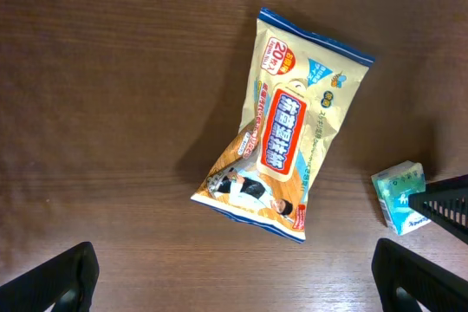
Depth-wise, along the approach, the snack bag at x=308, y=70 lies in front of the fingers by 24.3 cm.
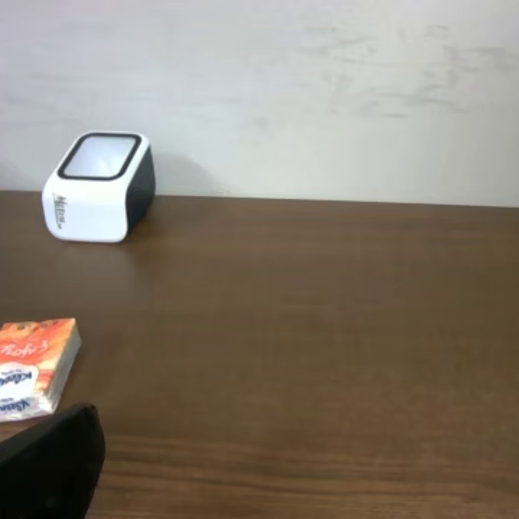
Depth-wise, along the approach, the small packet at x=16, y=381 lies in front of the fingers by 15.8 cm.
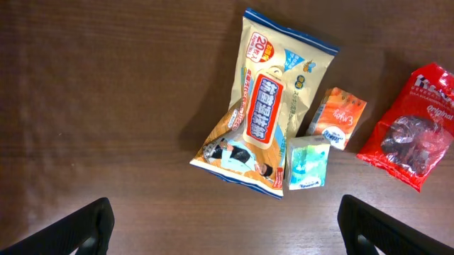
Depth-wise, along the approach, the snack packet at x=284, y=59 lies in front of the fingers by 24.1 cm.
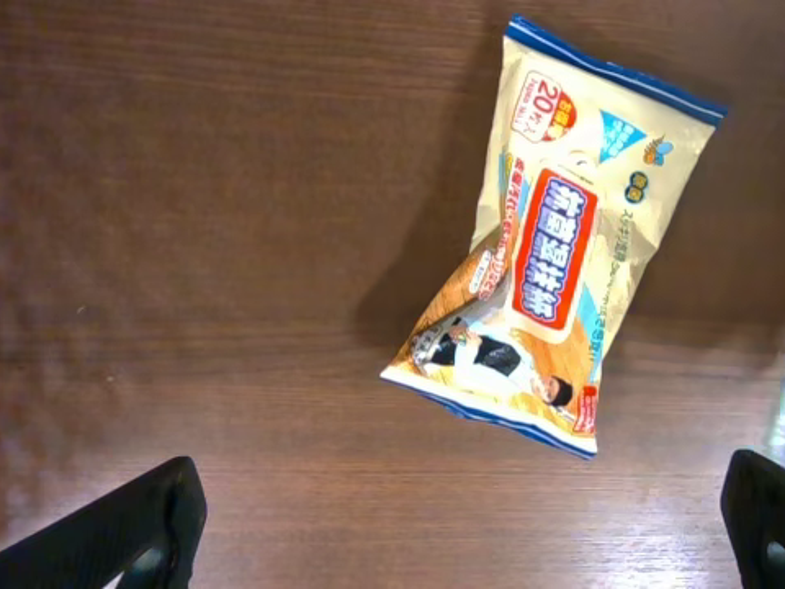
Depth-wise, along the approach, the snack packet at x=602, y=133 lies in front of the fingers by 24.3 cm.
